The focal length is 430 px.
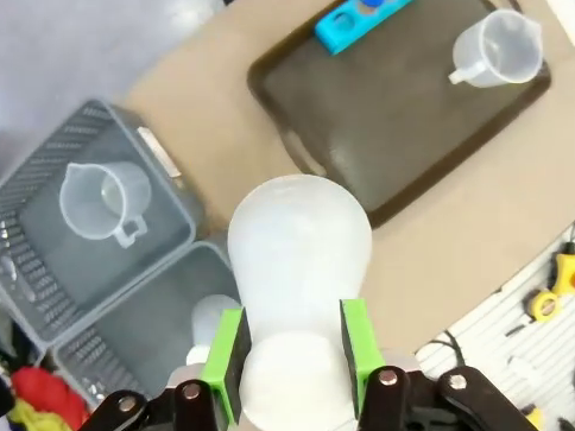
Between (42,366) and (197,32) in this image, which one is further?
(42,366)

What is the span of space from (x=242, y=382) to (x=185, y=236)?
0.513 metres

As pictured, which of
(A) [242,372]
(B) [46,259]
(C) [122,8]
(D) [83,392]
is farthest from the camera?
(C) [122,8]

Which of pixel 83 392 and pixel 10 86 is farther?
pixel 10 86

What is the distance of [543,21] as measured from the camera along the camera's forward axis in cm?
56.0

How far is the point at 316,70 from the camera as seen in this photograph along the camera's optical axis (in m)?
0.583

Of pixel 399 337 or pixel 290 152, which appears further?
pixel 399 337

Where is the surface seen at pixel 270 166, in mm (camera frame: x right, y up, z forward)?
(-24, 69, 613)

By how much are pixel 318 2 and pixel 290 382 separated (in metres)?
0.571

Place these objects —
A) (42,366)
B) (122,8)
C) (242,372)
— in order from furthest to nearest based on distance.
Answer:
(42,366)
(122,8)
(242,372)

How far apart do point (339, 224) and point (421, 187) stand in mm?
421

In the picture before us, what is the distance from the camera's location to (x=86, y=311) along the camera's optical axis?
64.6 centimetres

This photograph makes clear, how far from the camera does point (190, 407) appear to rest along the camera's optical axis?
95mm

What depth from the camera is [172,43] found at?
143.4 centimetres

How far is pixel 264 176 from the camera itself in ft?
2.022

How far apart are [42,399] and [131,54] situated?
141.4 centimetres

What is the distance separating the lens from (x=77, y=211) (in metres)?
0.534

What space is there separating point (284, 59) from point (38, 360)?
5.237 feet

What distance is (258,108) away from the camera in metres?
0.598

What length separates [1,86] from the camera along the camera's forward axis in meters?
1.464

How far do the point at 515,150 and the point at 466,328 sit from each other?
0.380 meters

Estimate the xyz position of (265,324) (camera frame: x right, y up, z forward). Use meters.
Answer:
(-0.008, -0.039, 0.153)

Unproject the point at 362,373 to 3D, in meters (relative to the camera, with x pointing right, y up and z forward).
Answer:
(0.021, -0.042, 0.109)
